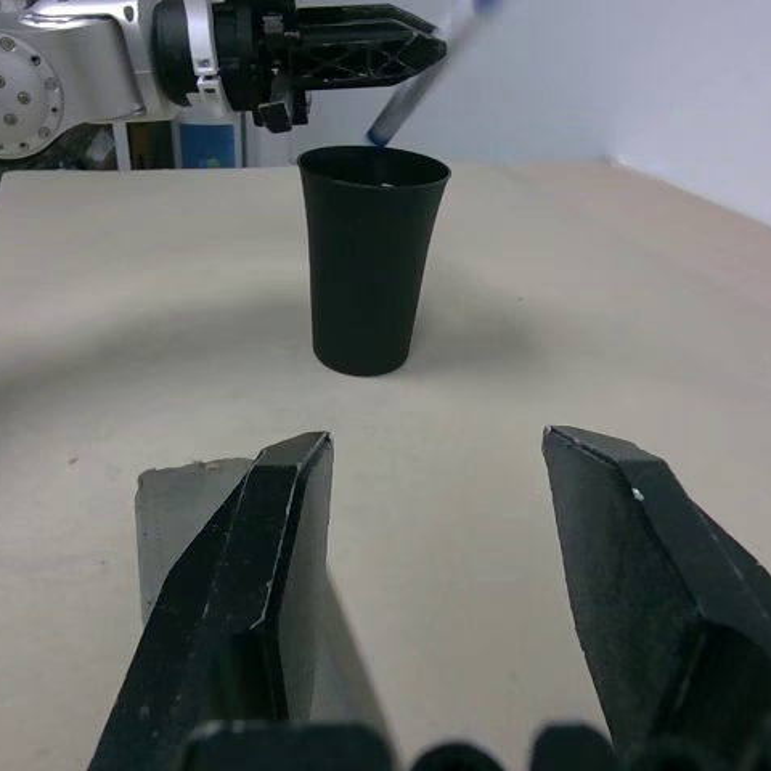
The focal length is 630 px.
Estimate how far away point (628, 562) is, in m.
0.072
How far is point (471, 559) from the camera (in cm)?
24.9
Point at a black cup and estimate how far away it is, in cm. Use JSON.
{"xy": [383, 248], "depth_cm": 31.6}
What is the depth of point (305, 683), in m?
0.074
